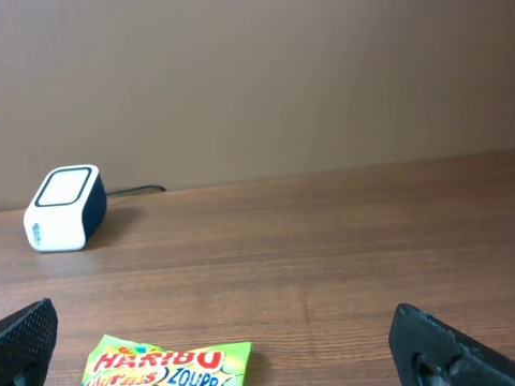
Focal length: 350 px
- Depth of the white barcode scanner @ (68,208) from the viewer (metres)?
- It's 0.482 m away.
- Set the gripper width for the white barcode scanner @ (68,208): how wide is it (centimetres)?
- roughly 10.9 cm
